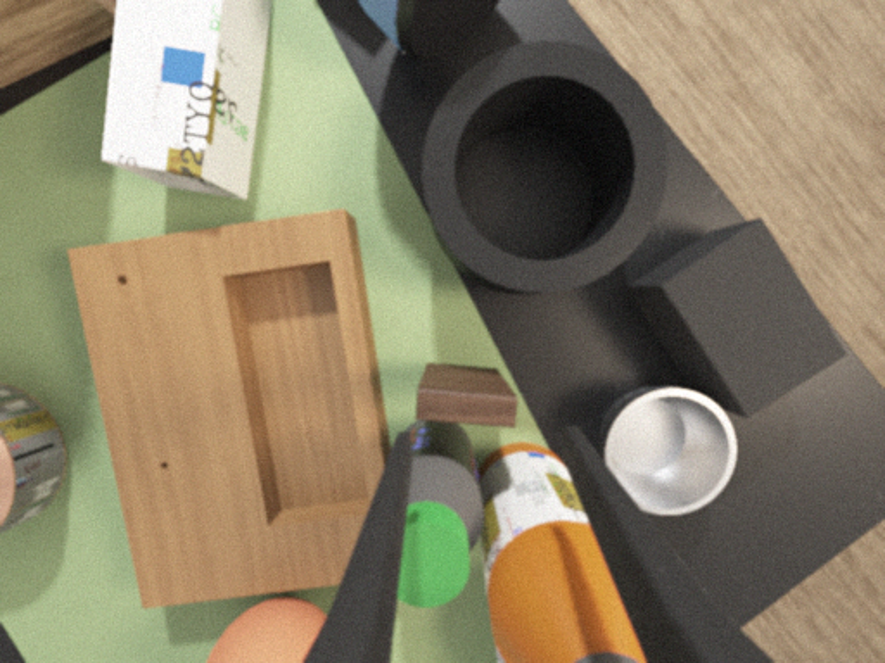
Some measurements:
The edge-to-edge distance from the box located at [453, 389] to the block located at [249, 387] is 2.5 centimeters.
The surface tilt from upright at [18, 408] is 0 deg.
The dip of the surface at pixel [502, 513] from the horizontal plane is 90 deg.
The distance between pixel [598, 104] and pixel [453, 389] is 13.7 centimeters.
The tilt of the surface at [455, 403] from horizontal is 2 deg.
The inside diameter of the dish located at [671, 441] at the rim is 5.8 centimeters.
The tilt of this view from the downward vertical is 4 deg.
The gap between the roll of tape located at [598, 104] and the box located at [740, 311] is 2.3 centimeters.
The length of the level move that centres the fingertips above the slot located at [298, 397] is 8.8 centimeters.
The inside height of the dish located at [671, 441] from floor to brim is 2.4 centimeters.
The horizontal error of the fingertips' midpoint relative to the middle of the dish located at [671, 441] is 10.4 centimeters.
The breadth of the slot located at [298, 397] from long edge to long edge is 5.4 centimeters.
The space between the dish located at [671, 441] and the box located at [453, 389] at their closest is 5.6 centimeters.
